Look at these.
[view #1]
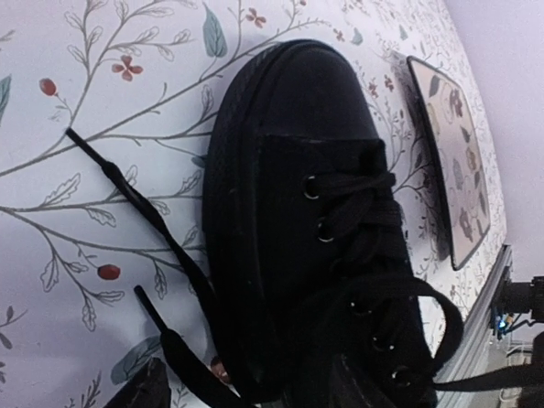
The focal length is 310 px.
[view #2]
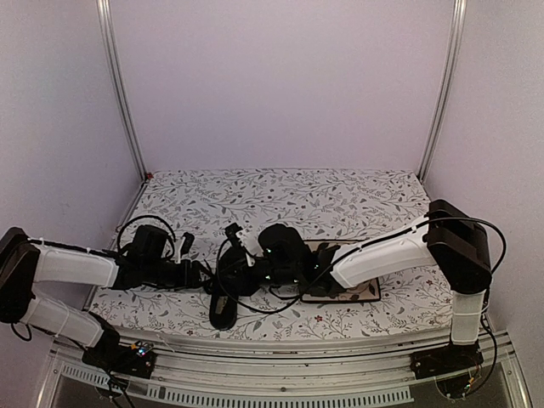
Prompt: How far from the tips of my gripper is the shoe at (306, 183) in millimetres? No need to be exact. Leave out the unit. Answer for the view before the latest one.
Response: 67

